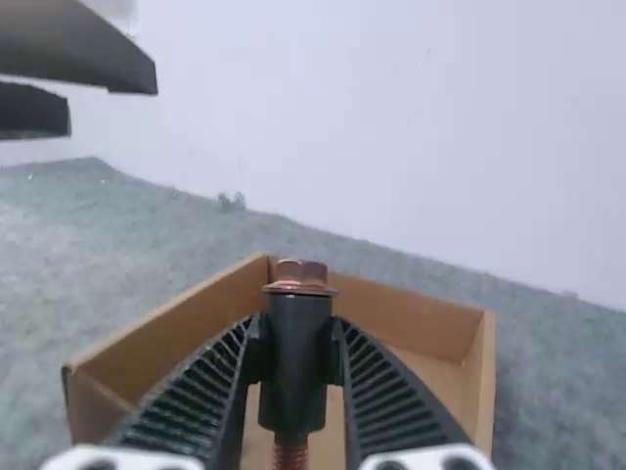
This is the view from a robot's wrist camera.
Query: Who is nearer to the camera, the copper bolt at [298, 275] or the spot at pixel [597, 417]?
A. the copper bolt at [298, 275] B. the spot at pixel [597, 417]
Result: A. the copper bolt at [298, 275]
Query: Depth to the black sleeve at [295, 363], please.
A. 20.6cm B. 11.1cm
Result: B. 11.1cm
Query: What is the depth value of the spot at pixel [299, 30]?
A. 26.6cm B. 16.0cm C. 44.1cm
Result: C. 44.1cm
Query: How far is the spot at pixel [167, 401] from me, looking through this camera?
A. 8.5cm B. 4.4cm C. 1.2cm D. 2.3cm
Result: A. 8.5cm
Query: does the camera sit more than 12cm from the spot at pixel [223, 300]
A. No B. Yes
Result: B. Yes
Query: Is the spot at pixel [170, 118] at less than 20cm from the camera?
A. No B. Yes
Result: A. No
